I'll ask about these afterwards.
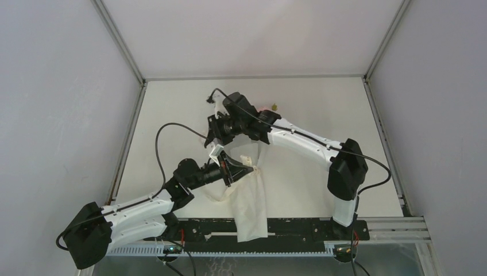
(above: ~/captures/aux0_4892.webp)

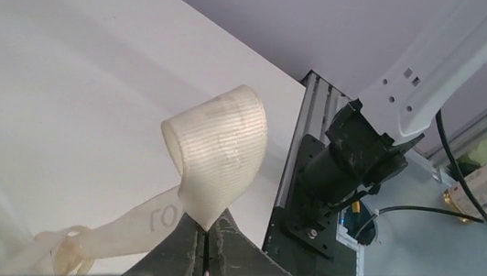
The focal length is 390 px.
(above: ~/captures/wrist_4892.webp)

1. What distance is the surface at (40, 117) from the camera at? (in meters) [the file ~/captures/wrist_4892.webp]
0.371
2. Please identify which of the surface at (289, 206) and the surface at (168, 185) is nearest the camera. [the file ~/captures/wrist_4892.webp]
surface at (168, 185)
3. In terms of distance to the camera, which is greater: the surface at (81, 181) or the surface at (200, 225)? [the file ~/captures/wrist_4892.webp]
surface at (81, 181)
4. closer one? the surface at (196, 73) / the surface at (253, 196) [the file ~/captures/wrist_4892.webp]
surface at (253, 196)
